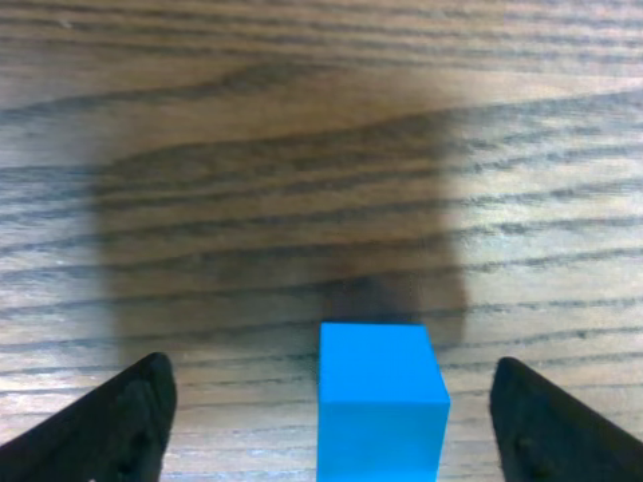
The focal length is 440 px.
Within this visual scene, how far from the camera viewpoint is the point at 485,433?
0.121 metres

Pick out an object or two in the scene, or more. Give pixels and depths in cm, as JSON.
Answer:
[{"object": "blue cube", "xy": [382, 399], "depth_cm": 8.3}]

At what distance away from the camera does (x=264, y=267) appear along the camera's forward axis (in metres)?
0.101

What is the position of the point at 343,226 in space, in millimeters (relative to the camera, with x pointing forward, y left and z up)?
(97, -5, 3)

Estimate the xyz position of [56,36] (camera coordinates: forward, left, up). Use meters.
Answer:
(0.083, 0.049, 0.038)

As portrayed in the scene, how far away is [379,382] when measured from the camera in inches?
3.44

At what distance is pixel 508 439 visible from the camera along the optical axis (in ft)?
0.315

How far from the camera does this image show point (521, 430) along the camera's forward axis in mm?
93

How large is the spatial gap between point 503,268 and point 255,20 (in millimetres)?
75

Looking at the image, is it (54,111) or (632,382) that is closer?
(54,111)

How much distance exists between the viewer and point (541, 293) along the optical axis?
4.09 inches

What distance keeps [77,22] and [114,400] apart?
0.071 meters

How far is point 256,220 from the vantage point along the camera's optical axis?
3.80 inches

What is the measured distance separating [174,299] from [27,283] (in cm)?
3.4

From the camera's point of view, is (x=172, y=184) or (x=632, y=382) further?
(x=632, y=382)

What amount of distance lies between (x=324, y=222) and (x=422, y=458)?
2.08 inches

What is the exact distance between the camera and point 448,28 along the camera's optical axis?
0.270ft
